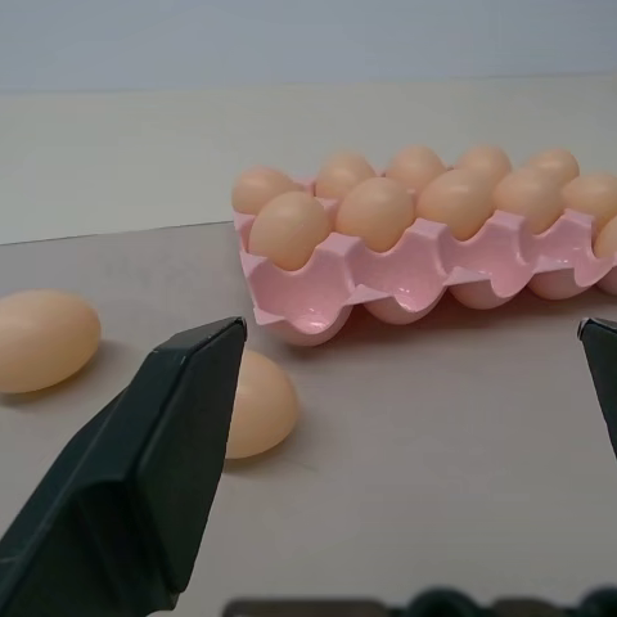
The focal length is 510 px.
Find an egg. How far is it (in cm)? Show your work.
Location: (35, 337)
Edges: (14, 295), (45, 387)
Apparent size = √((45 − 14)² + (387 − 295)²) = 97 px
Physical size ≈ 3.7 cm
Distance from the camera = focal length × physical size ÷ apparent size = 510 × 3.7 ÷ 97 = 19.5 cm
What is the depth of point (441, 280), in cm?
23.3
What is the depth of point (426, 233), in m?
0.248
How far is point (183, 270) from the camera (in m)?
0.277
